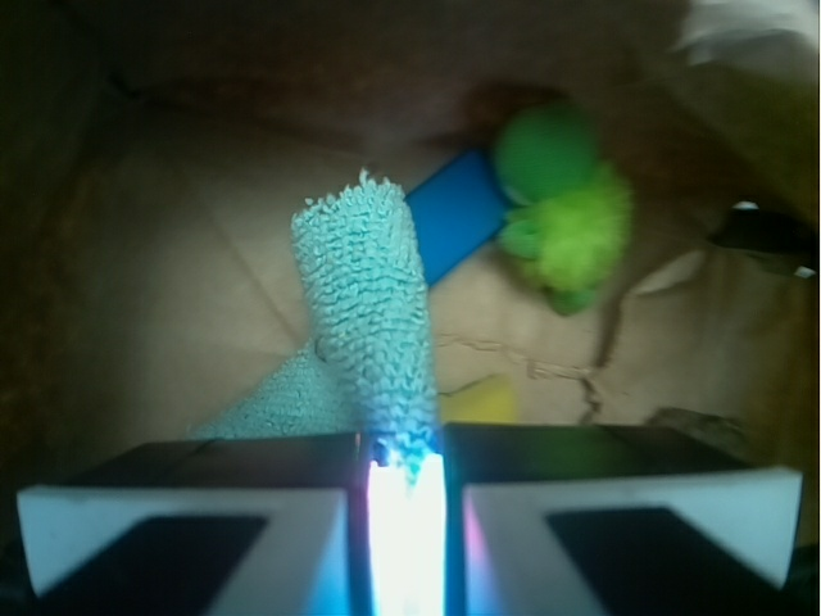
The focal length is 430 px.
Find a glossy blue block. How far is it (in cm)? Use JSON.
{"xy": [456, 212], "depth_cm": 14.5}
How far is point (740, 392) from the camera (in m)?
0.160
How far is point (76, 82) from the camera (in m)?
0.106
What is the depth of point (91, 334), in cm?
13.5
